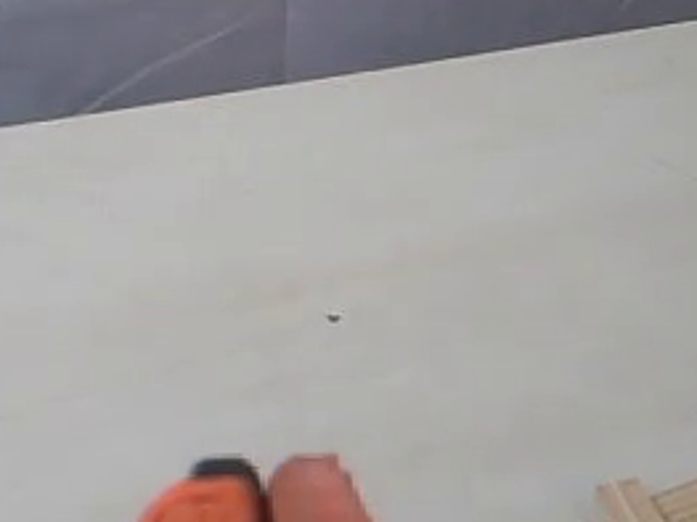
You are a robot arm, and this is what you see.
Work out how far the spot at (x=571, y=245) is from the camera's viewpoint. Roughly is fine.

65cm

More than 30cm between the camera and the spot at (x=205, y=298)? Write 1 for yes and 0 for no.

1

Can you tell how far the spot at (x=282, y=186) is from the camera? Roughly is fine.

67cm

